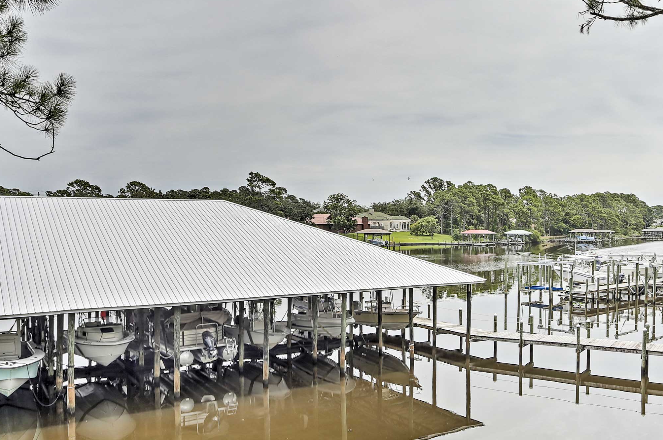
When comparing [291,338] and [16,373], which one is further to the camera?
[291,338]

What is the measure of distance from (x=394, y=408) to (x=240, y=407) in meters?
3.65

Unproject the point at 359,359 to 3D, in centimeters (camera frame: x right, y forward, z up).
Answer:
(100, 1878, -469)

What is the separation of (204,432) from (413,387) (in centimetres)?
579

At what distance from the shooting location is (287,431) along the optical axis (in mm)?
11813

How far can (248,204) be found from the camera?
210 ft

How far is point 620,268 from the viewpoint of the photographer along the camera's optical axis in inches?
1193

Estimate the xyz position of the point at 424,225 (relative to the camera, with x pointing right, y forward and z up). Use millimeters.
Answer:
(13192, 78455, -971)

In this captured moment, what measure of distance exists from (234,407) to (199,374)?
358 cm

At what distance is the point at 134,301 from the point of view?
43.5 ft

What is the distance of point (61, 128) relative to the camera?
4772 millimetres

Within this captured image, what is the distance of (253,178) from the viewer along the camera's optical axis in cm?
7057

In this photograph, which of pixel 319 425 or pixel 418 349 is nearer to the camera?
pixel 319 425

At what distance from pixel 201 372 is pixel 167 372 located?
934 millimetres

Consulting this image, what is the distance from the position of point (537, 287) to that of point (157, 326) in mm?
21031

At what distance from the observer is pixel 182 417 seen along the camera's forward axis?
514 inches

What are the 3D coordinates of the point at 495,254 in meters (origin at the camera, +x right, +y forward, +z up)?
(19.88, 66.48, -4.23)

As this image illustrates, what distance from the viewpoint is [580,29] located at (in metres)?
4.93

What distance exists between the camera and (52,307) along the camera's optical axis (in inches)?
492

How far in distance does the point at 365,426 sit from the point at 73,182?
1972 inches
